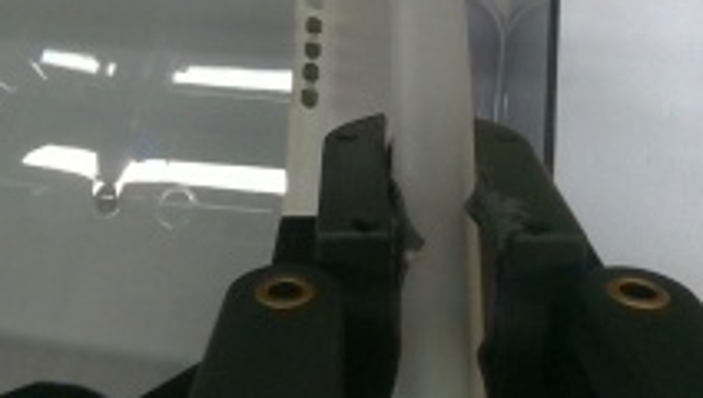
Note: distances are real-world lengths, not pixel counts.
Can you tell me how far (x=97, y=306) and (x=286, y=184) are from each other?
63mm

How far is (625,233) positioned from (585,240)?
0.132 metres

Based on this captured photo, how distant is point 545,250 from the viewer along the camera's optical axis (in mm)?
75

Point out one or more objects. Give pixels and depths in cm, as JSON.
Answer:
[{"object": "phone case", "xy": [399, 44], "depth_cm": 9.5}]

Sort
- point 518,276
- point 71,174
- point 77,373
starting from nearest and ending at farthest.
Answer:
point 518,276, point 77,373, point 71,174

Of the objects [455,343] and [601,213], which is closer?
[455,343]

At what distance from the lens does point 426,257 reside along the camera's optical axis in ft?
0.287

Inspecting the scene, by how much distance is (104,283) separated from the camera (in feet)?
0.683

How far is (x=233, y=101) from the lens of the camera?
22.3 centimetres

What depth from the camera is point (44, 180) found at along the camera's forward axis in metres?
0.221

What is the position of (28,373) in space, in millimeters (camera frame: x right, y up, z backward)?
(-89, -48, -202)

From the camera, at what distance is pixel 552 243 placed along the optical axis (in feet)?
0.247

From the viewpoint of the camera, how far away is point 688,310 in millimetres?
70

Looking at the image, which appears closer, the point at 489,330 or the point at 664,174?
the point at 489,330

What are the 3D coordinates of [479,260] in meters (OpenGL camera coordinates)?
(0.015, -0.007, -0.086)

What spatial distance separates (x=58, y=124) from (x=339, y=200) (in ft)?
0.560

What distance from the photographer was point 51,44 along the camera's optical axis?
237 millimetres
